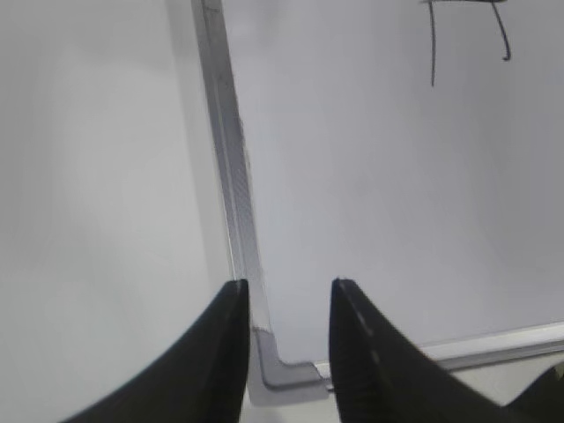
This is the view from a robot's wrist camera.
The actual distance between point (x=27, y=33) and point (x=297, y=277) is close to 21.4 cm.
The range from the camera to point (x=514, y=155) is 27.9 cm.
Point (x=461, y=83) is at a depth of 27.5 cm.
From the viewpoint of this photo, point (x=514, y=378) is 28.2 cm away.
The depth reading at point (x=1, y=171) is 25.3 cm.
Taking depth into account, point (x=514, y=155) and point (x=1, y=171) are 31.2 cm apart.
